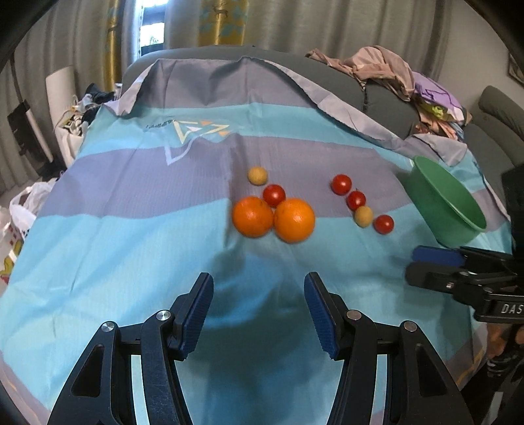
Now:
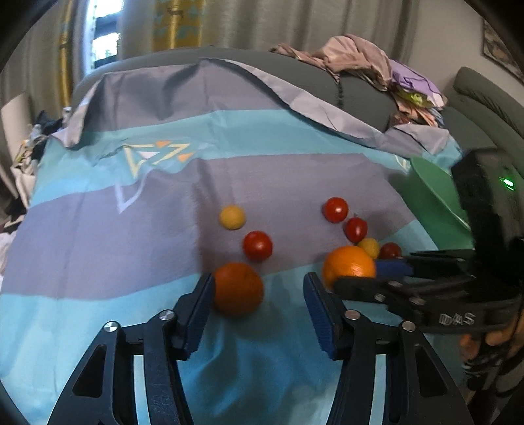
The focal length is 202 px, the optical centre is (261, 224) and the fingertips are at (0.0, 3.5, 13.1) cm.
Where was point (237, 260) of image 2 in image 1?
[257, 197]
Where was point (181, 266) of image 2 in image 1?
[215, 194]
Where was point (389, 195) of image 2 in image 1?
[392, 182]
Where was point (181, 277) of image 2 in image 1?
[215, 200]
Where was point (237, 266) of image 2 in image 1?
[256, 199]
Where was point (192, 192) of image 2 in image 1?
[229, 152]
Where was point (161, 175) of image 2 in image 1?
[205, 141]
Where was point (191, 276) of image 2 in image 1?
[222, 200]
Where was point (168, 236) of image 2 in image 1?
[207, 177]
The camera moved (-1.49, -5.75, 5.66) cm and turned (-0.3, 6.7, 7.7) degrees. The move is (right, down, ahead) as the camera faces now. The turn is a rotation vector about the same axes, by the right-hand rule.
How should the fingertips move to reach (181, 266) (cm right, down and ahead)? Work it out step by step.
In image 1: (215, 194)
Lens distortion: small
With the camera's turn undone = (215, 194) rotated by (0.3, -6.7, -7.7) degrees = (186, 200)
Disparity in y = 200 − 266 = -66 px
Pixels from centre = 200 − 224 = -24 px
Depth = (focal length × move down − pixels from centre × move ahead) / disparity = (202 × (-5.75) − (-24) × 5.66) / (-66) = (-1161.5 − (-135.84)) / (-66) = -1025.66 / (-66) = 15.5 cm
Right of the camera ≈ -6.6 cm
Down from the camera ≈ 3.5 cm
From the fingertips = (right, down, depth) − fingertips = (-6.6, 3.5, 15.5) − (0.0, 3.5, 13.1) = (-6.6, 0.0, 2.4) cm
Is that point where the fingertips would close? no
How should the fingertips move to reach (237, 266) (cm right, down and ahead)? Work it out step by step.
In image 1: (256, 199)
Lens distortion: small
With the camera's turn undone = (256, 199) rotated by (0.3, -6.7, -7.7) degrees = (229, 200)
Disparity in y = 200 − 266 = -66 px
Pixels from centre = 200 − 224 = -24 px
Depth = (focal length × move down − pixels from centre × move ahead) / disparity = (202 × (-5.75) − (-24) × 5.66) / (-66) = (-1161.5 − (-135.84)) / (-66) = -1025.66 / (-66) = 15.5 cm
Right of the camera = (x − centre x) × depth / focal length = (237 − 261) × 15.5 / 202 = -1.8 cm
Down from the camera = (y − centre y) × depth / focal length = (266 − 224) × 15.5 / 202 = 3.2 cm
From the fingertips = (right, down, depth) − fingertips = (-1.8, 3.2, 15.5) − (0.0, 3.5, 13.1) = (-1.8, -0.3, 2.4) cm
Is that point where the fingertips would close? no
